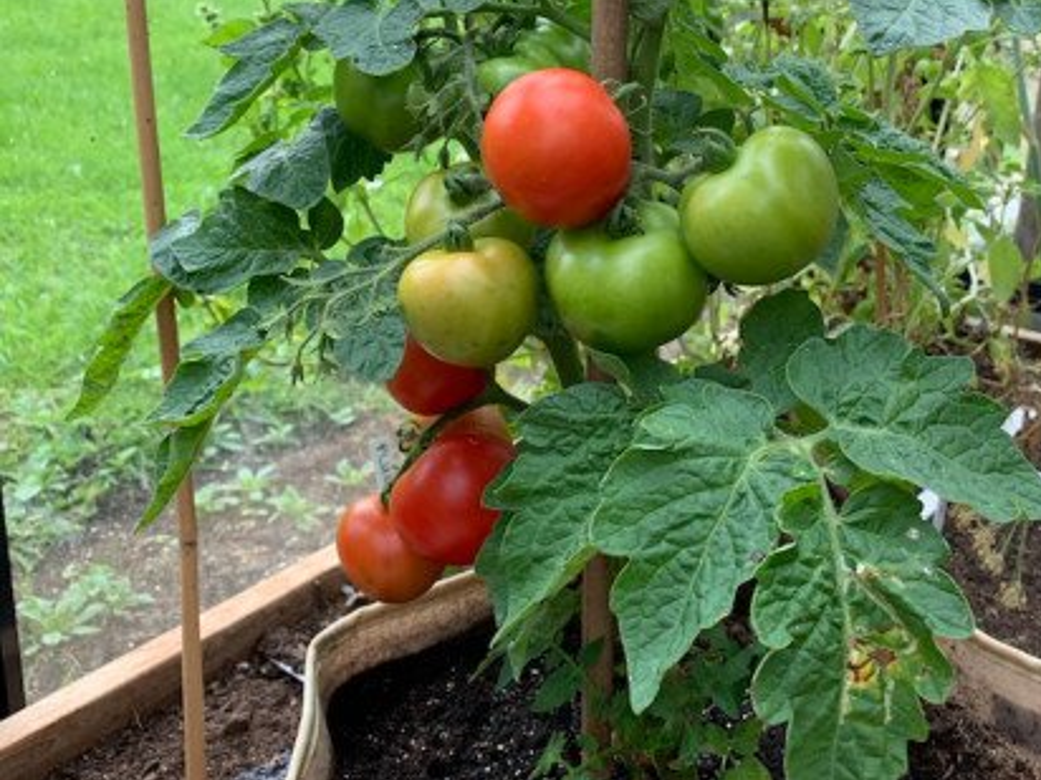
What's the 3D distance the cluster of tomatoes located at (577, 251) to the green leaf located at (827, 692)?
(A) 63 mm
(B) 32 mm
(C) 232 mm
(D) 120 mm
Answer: (C) 232 mm
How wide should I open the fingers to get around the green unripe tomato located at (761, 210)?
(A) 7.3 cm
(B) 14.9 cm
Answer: (A) 7.3 cm
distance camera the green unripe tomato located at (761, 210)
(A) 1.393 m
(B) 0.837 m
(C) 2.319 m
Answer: (B) 0.837 m
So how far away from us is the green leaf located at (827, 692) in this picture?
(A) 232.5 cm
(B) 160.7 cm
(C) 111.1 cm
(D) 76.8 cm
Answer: (D) 76.8 cm
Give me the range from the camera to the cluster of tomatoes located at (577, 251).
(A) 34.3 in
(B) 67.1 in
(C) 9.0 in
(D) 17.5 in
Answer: (A) 34.3 in
